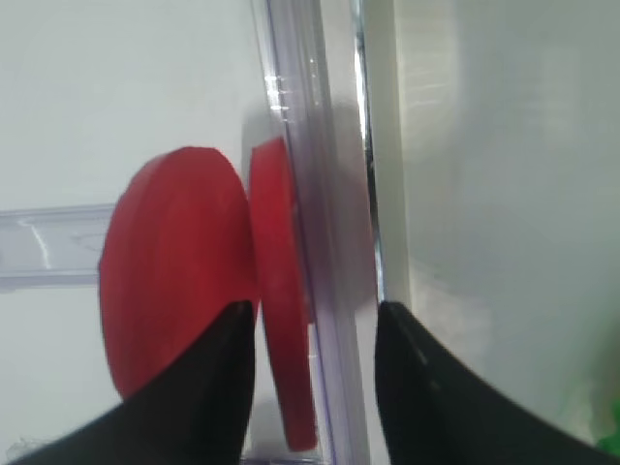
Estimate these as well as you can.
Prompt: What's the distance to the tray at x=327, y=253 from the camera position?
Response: Its depth is about 17.7 cm.

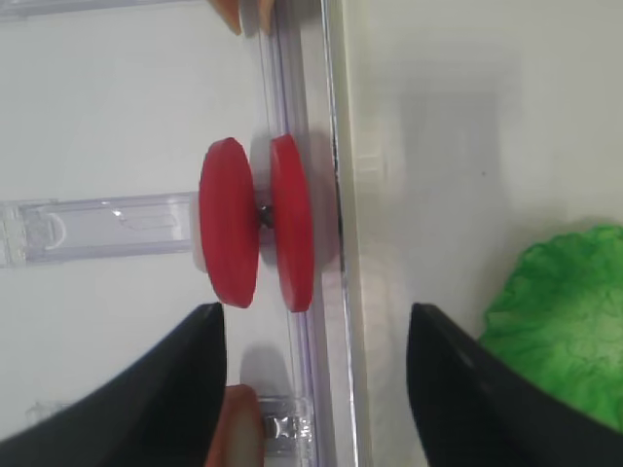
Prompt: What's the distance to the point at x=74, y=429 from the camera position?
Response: Its depth is about 6.6 cm.

